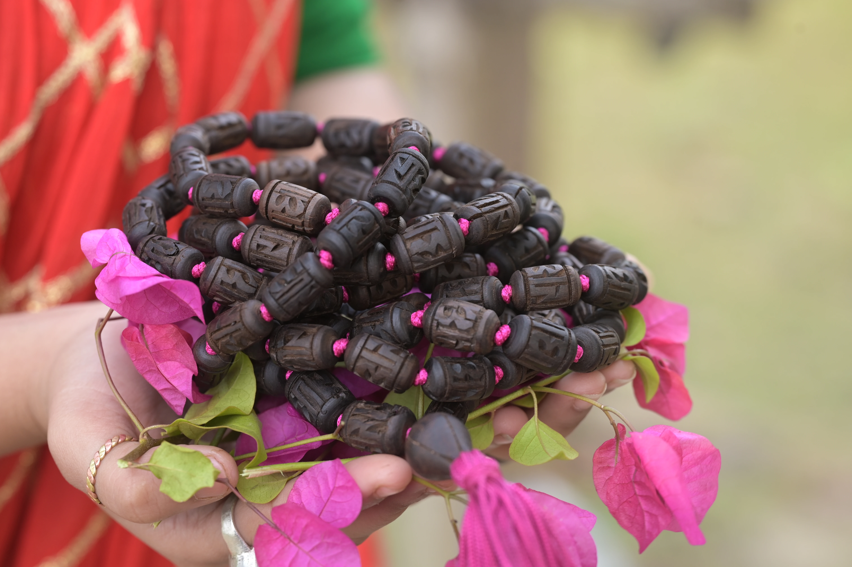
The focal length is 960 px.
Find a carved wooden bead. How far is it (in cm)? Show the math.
Pixel: (540, 344)
Edges: (509, 334), (575, 355)
Size in pixels = √((575 - 509)² + (355 - 334)²) = 69 px
Physical size ≈ 2.0 cm
Depth = focal length · physical size / size in pixels = 960 · 2.0 / 69 = 27.8 cm
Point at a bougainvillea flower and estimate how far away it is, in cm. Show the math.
Pixel: (659, 482)
Edges: (592, 474), (718, 488)
Size in pixels = √((718 - 592)² + (488 - 474)²) = 127 px
Physical size ≈ 3.8 cm
Depth = focal length · physical size / size in pixels = 960 · 3.8 / 127 = 28.7 cm
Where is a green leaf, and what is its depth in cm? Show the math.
Pixel: (181, 471)
Edges: (134, 465), (215, 482)
Size in pixels = √((215 - 134)² + (482 - 465)²) = 83 px
Physical size ≈ 2.3 cm
Depth = focal length · physical size / size in pixels = 960 · 2.3 / 83 = 26.6 cm
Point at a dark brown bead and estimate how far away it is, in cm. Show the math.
Pixel: (461, 326)
Edges: (423, 317), (494, 332)
Size in pixels = √((494 - 423)² + (332 - 317)²) = 73 px
Physical size ≈ 2.1 cm
Depth = focal length · physical size / size in pixels = 960 · 2.1 / 73 = 27.6 cm
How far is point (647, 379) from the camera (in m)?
0.33
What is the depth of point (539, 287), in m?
0.29
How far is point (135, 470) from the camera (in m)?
0.27
